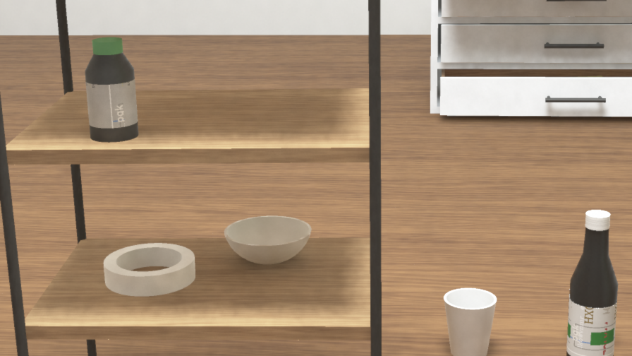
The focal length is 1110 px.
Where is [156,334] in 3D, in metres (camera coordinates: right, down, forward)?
(-0.167, 0.164, 1.164)

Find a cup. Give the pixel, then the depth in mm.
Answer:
(469, 321), 1500 mm

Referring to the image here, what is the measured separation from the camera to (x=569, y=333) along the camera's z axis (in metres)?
1.443

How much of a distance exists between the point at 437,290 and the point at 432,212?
1.227 ft

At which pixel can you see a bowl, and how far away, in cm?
(268, 235), 137.6 cm

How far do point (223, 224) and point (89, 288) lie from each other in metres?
0.821

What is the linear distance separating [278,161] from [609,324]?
0.559 meters

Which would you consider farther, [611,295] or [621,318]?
[621,318]

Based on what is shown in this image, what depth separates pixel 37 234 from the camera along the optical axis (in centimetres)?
204.4

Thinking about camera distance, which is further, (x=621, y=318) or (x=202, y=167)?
(x=202, y=167)

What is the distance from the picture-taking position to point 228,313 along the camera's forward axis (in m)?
1.189

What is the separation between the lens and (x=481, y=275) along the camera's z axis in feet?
5.949

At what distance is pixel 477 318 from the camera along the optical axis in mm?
1499

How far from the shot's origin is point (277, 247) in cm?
128.6

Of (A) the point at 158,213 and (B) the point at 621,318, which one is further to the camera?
(A) the point at 158,213

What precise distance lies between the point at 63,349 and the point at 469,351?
1.891 ft

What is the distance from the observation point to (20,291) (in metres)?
1.154

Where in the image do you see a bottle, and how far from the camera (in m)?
[111,92], 1.115 m

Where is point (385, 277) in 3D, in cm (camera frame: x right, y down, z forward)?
(11.4, 16.2, 181.6)

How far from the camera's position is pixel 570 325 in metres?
1.437
